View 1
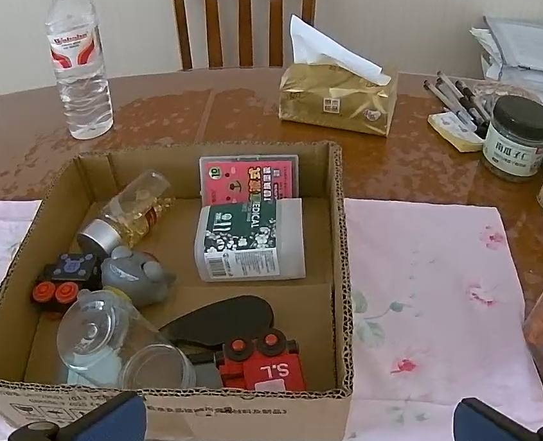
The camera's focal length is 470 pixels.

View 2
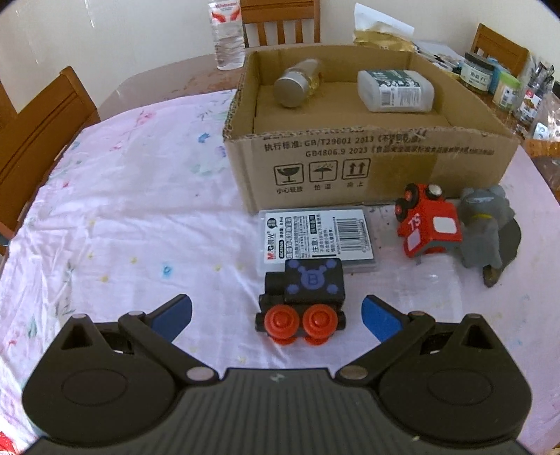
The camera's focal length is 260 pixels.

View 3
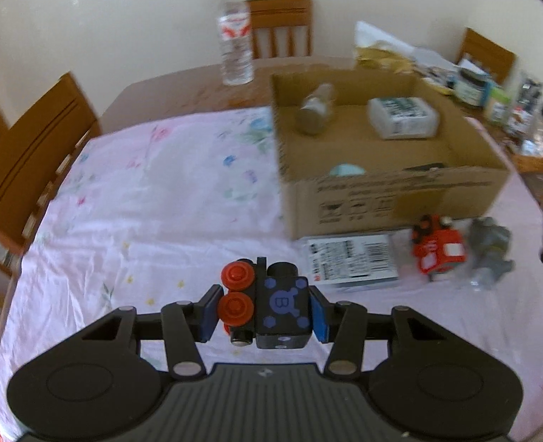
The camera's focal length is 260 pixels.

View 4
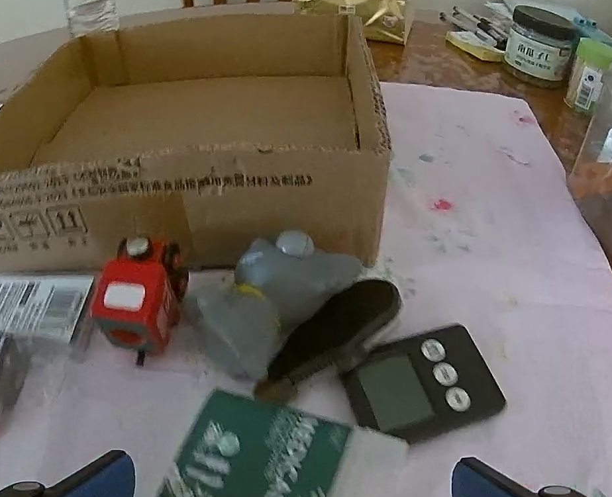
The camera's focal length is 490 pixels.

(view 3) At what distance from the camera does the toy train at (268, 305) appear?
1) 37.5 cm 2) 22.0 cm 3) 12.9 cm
3

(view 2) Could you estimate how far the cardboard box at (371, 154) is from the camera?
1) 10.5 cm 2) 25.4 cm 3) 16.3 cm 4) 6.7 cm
3

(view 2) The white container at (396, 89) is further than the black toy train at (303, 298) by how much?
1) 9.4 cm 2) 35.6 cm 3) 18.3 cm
1

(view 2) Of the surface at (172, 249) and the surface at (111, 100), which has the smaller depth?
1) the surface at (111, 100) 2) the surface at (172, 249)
2

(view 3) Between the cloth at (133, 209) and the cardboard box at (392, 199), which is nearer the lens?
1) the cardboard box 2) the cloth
1

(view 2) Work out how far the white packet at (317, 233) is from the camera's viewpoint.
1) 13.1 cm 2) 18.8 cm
2

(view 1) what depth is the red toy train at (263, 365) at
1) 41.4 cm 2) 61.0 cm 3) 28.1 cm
3

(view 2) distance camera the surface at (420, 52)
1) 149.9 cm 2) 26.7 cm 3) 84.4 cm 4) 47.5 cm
4

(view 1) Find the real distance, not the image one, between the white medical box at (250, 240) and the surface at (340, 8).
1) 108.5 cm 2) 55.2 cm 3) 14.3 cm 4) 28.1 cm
1

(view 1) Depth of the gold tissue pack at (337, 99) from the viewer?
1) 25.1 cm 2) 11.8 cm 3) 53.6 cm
3

